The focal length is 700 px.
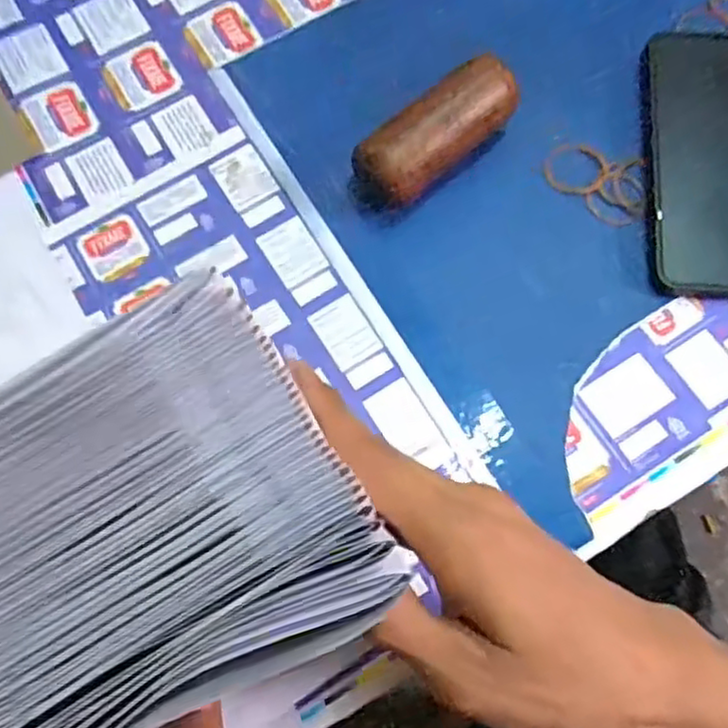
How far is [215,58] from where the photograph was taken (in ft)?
1.458

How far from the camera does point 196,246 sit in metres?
0.407

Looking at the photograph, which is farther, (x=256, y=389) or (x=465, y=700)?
(x=465, y=700)

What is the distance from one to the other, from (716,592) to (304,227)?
104.2cm

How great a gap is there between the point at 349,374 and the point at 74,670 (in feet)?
0.774

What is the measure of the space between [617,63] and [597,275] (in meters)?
0.142

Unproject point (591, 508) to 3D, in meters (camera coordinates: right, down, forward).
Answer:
(0.115, 0.073, 0.355)

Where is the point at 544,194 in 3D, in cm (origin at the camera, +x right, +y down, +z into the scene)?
(10.7, -10.1, 41.5)

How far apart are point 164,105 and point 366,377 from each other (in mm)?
218

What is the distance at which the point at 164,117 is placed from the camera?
0.434 m

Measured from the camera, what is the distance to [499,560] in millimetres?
221

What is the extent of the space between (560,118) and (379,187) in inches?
5.00

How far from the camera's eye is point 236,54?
446mm

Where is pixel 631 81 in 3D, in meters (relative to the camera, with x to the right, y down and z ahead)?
(0.162, -0.171, 0.425)

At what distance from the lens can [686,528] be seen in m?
1.127

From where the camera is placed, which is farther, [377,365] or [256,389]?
[377,365]

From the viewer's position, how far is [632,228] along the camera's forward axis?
0.401 m

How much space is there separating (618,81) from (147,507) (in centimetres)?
38.8

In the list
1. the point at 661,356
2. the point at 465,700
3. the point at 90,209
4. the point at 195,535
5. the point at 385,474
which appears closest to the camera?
the point at 195,535

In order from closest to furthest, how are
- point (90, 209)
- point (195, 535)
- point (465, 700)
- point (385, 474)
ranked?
point (195, 535) < point (465, 700) < point (385, 474) < point (90, 209)

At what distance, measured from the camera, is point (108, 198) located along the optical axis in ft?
1.374

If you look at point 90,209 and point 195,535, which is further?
point 90,209

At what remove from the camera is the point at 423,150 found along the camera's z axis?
378 millimetres
